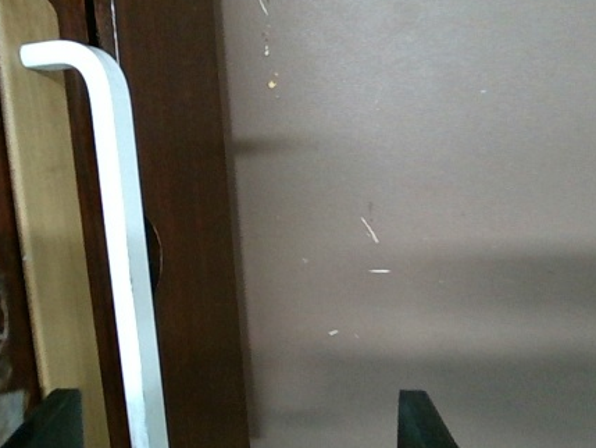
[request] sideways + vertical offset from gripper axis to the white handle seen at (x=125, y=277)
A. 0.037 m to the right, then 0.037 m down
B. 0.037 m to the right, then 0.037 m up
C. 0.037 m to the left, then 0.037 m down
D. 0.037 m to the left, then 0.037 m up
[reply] D. 0.037 m to the left, then 0.037 m up
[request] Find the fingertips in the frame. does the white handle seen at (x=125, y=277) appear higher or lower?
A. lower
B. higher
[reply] B. higher
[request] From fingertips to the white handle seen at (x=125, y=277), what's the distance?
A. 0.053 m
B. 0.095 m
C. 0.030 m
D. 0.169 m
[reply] A. 0.053 m
